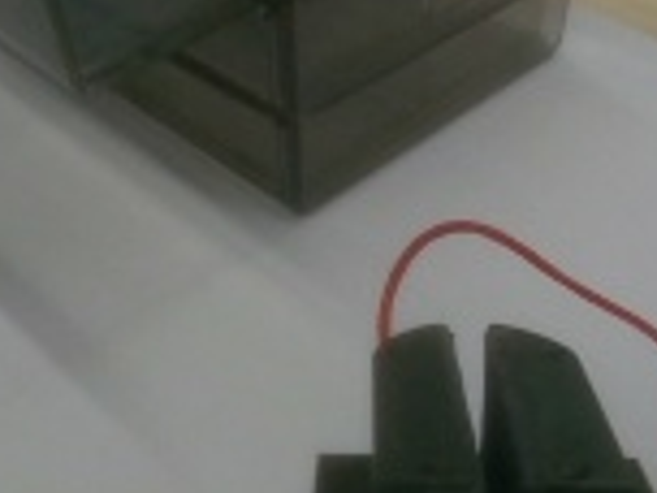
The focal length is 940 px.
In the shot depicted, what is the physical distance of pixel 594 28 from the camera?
0.369 m

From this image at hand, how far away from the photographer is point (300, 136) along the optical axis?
10.71 inches

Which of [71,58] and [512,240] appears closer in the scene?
[71,58]

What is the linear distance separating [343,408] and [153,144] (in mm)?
127

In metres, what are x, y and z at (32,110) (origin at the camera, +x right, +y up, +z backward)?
(-0.102, 0.046, -0.339)

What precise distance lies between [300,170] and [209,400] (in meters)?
0.076

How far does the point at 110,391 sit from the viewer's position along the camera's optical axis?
0.247m

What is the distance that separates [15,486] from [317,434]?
0.244 ft

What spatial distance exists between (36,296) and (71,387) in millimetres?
37

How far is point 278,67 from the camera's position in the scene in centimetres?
25.7

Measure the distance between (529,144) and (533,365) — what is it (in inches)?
9.28

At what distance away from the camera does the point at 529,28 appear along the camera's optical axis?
1.084ft

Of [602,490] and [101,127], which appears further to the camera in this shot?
[101,127]

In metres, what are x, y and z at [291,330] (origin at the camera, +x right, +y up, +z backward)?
(-0.010, -0.024, -0.261)

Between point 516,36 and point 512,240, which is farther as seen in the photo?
point 516,36

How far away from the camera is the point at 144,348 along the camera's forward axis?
10.15 inches

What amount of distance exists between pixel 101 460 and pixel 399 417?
16.4 centimetres

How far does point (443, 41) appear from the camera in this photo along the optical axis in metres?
0.297

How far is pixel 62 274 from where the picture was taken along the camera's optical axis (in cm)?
28.0

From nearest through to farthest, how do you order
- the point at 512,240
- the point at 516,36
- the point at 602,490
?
1. the point at 602,490
2. the point at 512,240
3. the point at 516,36

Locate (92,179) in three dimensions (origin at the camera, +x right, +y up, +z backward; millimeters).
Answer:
(-75, 21, -311)

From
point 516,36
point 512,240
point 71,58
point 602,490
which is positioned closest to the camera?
point 602,490

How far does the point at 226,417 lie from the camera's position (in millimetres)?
240
